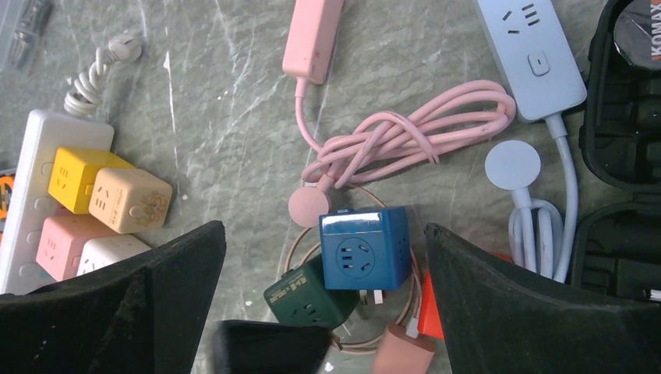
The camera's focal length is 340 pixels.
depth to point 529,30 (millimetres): 246
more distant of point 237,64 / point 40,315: point 237,64
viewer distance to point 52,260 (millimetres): 376
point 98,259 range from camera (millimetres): 360
